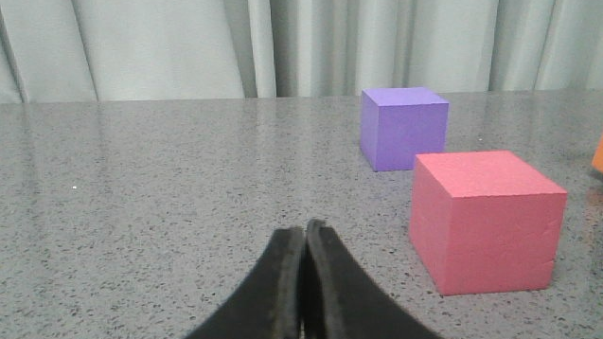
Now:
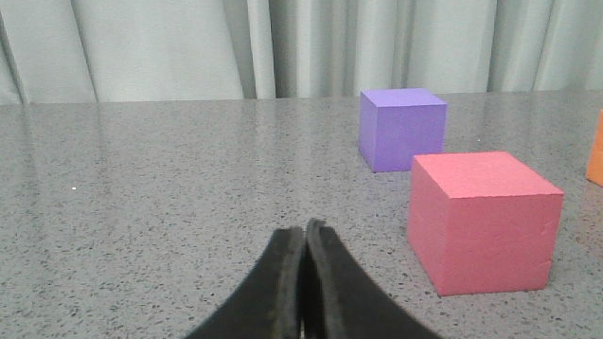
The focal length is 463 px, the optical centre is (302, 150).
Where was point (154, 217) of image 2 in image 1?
[155, 216]
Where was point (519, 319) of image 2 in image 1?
[522, 319]
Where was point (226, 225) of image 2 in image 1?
[227, 225]
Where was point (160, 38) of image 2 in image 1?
[161, 37]
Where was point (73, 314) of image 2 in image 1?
[73, 314]
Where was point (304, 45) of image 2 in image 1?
[305, 44]
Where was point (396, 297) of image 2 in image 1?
[397, 297]
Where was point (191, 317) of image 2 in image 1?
[192, 317]
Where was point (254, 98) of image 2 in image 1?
[254, 97]
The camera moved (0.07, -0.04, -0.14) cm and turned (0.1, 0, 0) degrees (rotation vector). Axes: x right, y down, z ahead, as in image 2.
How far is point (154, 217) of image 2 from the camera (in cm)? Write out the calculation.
Same point in image 1: (155, 216)
Lens distortion: small
With the camera's turn undone = (155, 216) rotated by (-0.1, 0, 0) degrees = (155, 217)
Parallax in x = 155 − 154 = 1 px, too small to triangulate
Estimated depth ≈ 33.4 cm
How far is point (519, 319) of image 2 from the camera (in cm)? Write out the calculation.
Same point in image 1: (522, 319)
Lens distortion: small
With the camera's turn undone = (522, 319) rotated by (-0.1, 0, 0) degrees = (522, 320)
Parallax in x = 522 − 519 = 3 px, too small to triangulate
Estimated depth ≈ 23.4 cm
